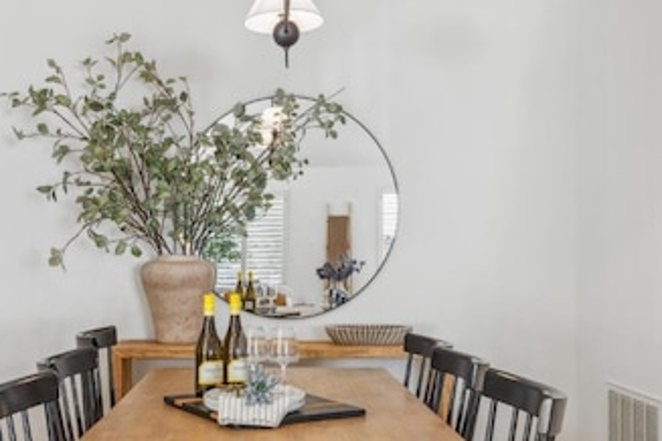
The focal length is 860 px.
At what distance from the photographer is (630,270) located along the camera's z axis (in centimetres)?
374

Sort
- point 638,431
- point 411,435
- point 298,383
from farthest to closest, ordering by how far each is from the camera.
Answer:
point 638,431 → point 298,383 → point 411,435

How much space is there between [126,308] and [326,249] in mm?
1021

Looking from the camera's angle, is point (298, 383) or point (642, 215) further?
point (642, 215)

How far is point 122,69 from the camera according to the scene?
422 centimetres

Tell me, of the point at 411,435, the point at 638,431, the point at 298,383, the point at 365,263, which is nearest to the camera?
the point at 411,435

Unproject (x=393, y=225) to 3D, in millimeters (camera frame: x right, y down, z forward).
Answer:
(305, 28, 4290)

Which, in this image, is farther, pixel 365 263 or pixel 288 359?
pixel 365 263

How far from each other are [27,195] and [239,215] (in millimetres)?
1073

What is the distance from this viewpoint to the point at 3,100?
417 cm

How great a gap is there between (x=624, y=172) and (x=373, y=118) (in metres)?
1.20

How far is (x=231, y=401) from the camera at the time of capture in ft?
6.89

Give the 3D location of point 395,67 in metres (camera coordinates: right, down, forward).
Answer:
(0.31, -0.75, 4.36)

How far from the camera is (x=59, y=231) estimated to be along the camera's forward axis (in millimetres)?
4142

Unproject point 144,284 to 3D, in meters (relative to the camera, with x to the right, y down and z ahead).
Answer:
(-0.84, 0.29, 3.86)

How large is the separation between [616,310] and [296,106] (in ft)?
5.65

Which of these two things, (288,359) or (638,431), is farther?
(638,431)

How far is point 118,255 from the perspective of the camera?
4075 millimetres

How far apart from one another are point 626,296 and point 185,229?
6.43ft

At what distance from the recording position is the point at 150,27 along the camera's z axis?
14.0 feet

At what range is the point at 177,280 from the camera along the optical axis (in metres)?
3.78

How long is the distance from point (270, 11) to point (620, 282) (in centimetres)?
194

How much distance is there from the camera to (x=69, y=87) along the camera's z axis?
13.7 feet
